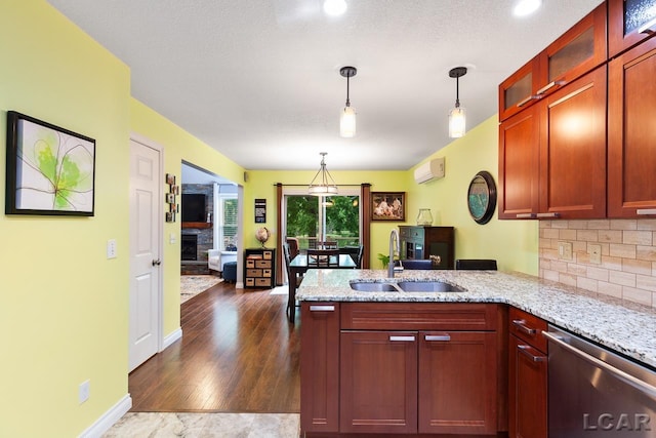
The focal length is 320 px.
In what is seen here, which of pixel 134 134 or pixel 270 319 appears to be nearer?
pixel 134 134

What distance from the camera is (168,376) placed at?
2.64m

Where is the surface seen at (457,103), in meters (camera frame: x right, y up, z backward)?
(0.92, 0.83, -2.27)

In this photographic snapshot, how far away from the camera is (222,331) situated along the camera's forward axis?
12.2ft

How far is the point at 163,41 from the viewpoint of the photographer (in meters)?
1.85

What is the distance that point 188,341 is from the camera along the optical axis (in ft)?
11.3

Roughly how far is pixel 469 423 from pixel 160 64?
2899 millimetres

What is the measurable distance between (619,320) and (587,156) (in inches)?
30.2

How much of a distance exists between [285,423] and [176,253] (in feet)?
7.36

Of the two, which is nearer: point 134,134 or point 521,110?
point 521,110

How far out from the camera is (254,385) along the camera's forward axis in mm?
2510

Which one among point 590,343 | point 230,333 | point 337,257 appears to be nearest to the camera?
point 590,343

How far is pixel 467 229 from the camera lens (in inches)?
147

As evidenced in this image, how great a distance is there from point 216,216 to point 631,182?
8.00 metres

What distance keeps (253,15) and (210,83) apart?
940 mm

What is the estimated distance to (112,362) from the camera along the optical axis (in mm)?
2051

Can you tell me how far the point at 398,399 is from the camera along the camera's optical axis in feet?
5.82

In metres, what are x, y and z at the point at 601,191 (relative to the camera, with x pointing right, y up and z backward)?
(1.27, 0.13, -1.48)

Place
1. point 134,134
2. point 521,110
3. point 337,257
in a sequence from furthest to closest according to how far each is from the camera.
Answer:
point 337,257, point 134,134, point 521,110

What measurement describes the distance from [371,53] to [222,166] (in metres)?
3.53

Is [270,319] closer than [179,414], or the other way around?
[179,414]

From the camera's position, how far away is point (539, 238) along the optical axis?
2.43 metres

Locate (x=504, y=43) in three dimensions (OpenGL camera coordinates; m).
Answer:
(1.03, 1.02, -1.86)
